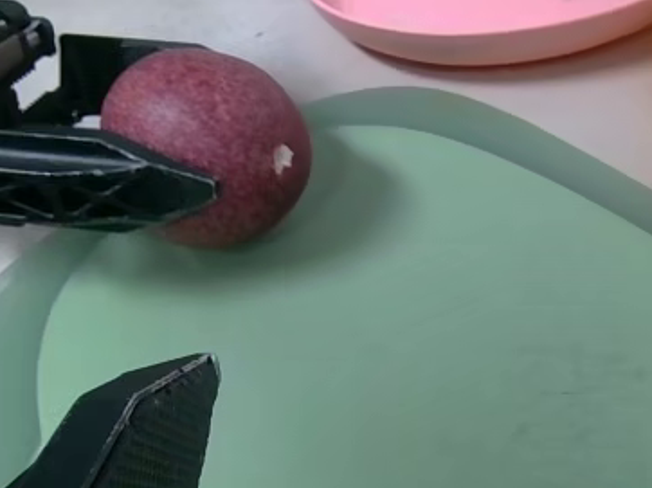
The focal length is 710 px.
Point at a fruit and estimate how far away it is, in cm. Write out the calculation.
Pixel: (202, 107)
Edge pixels: (163, 50), (262, 232)
Size in the image = sqrt((262 - 163)^2 + (232 - 50)^2) = 207 px
Actual size ≈ 6.4 cm
Depth = focal length * actual size / size in the image = 710 * 6.4 / 207 = 22.0 cm
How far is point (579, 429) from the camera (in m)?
0.18
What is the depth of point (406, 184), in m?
0.25
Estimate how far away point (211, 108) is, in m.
0.21
